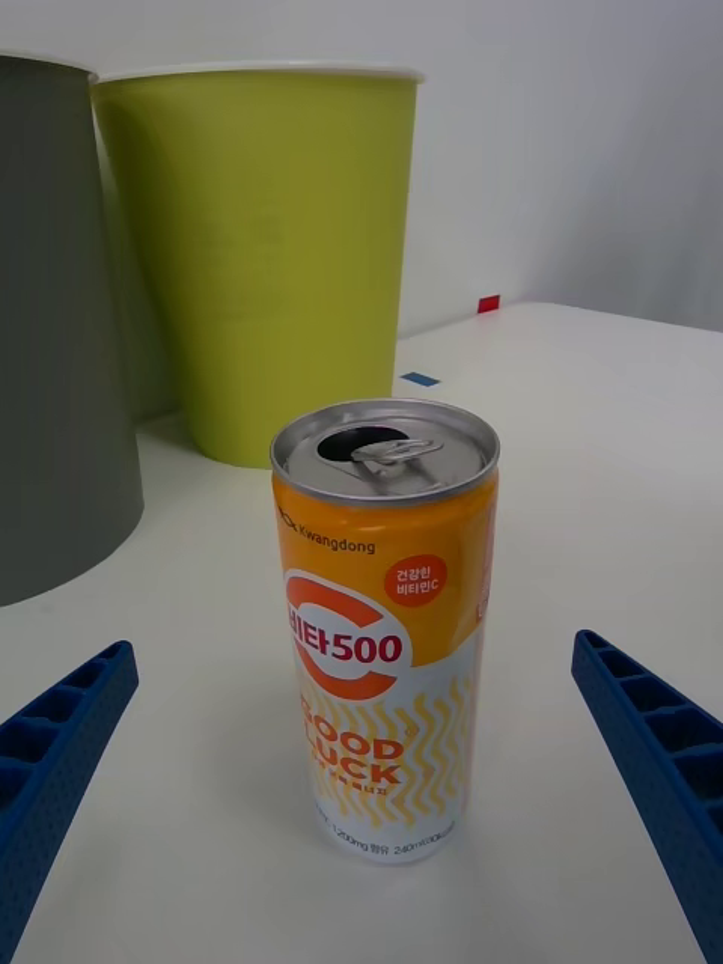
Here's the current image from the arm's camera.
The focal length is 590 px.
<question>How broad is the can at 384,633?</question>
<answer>4.7 centimeters</answer>
